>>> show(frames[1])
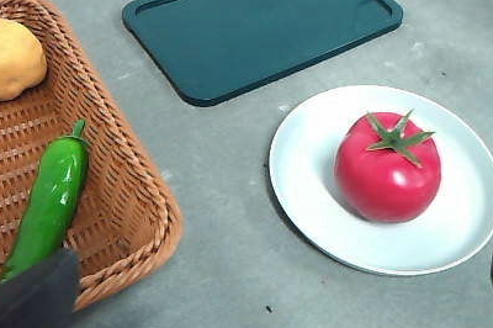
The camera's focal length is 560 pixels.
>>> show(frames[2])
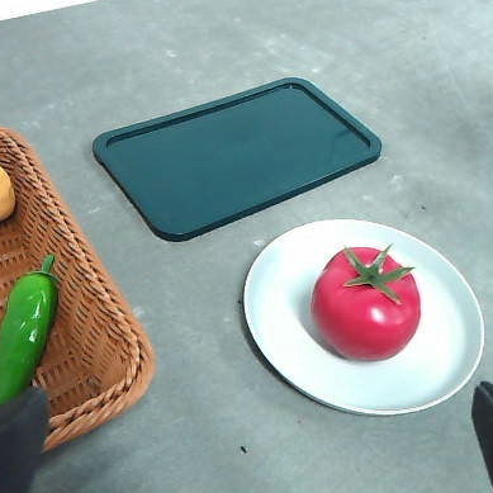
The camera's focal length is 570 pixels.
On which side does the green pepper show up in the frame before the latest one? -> left
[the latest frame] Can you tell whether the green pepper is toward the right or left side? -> left
